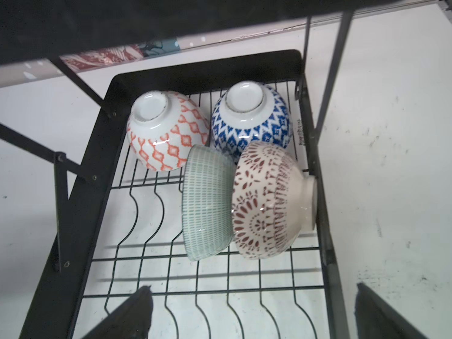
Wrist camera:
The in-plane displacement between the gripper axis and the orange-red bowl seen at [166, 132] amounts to 112 mm to the left and 24 mm up.
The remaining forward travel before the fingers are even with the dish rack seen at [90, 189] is 157 mm.
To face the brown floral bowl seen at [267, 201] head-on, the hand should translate 9 mm to the right and 1 mm up.
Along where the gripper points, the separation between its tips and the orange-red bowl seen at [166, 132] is 189 mm.
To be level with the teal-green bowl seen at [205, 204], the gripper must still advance 80 mm.
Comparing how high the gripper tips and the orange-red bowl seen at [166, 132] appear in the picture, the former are lower.
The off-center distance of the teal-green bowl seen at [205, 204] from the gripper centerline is 42 mm to the left.
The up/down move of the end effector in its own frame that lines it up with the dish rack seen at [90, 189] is 35 mm down.
